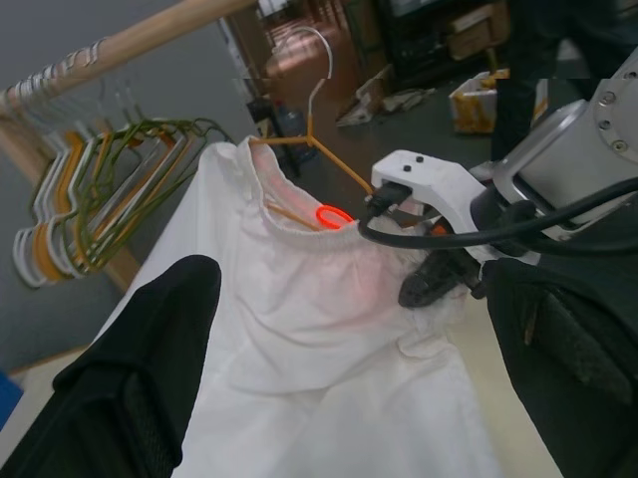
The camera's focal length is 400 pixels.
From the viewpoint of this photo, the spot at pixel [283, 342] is 36 cm away.
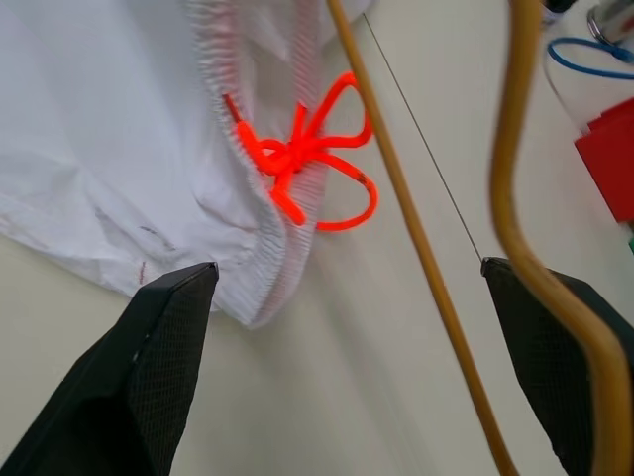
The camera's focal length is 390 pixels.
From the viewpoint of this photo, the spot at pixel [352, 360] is 24 cm away.
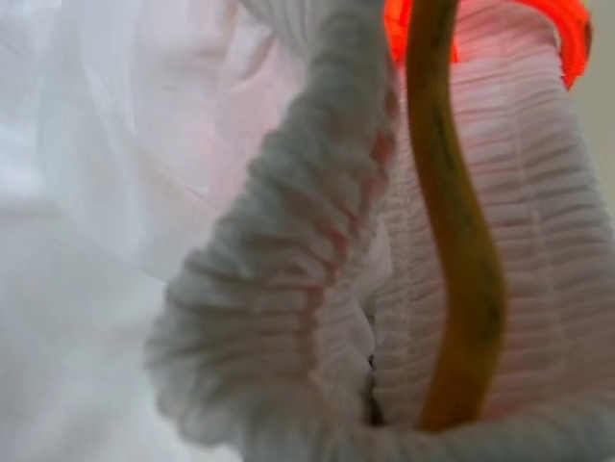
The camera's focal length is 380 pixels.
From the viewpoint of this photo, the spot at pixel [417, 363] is 10 cm away.
